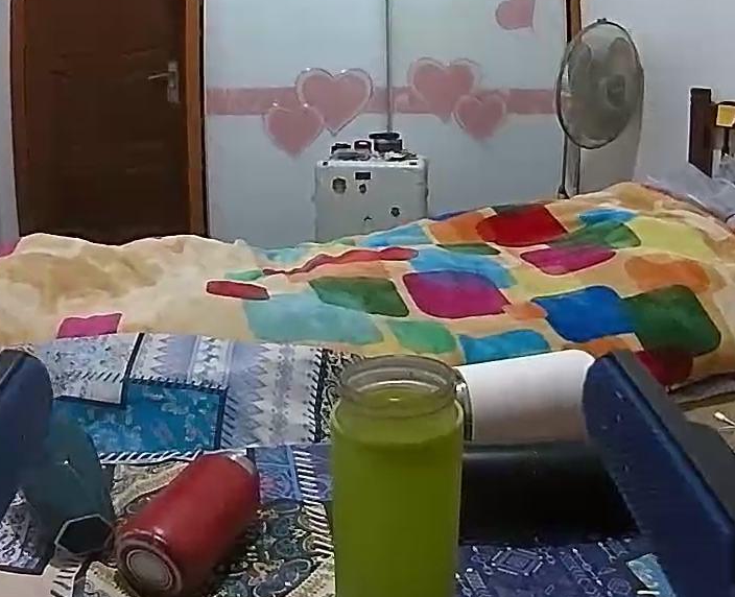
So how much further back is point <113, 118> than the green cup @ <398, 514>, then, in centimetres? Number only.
241
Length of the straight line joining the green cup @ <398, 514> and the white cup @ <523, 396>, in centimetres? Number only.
27
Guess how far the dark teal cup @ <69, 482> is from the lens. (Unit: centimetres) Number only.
40
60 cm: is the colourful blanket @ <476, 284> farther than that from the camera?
yep
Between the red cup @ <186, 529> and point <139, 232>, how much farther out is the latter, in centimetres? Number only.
250
